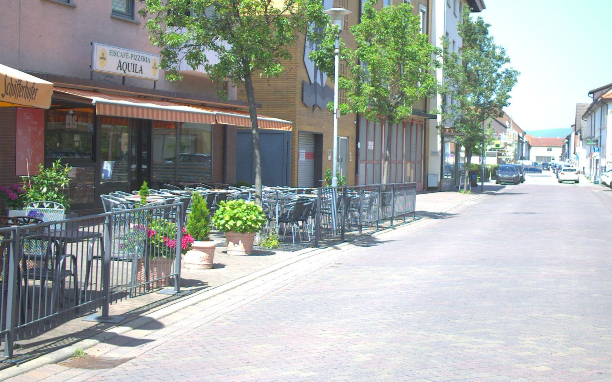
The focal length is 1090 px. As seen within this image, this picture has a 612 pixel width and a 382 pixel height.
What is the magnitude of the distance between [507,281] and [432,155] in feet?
133

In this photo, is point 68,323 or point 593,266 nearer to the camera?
point 68,323

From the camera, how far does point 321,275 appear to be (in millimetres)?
14799

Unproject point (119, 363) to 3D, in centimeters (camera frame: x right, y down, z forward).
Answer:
(-150, 142, 885)

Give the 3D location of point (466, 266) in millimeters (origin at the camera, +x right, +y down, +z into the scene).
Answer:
(2349, 1142, 15783)

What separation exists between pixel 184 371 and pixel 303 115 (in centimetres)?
2845

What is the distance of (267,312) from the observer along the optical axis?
11420 mm

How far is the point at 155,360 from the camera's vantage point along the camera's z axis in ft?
28.9

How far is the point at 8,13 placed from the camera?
20.7 m

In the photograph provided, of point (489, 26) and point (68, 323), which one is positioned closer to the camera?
point (68, 323)

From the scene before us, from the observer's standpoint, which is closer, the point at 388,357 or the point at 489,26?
the point at 388,357

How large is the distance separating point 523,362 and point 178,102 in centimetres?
1827

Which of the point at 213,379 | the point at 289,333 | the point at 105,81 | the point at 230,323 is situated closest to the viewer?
the point at 213,379

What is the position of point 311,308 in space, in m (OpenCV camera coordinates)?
(0.08, 1.29, 11.67)

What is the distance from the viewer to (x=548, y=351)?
30.3 feet

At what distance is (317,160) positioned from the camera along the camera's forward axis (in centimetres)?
3874

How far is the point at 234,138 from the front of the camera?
30995 mm

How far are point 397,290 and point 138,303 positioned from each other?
3263 mm

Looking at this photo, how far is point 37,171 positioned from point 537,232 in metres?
10.7

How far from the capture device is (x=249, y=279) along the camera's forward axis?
545 inches

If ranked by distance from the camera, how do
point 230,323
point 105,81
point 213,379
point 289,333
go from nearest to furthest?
point 213,379, point 289,333, point 230,323, point 105,81

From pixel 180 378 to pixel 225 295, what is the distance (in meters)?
4.56

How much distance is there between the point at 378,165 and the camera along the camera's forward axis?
4514 cm
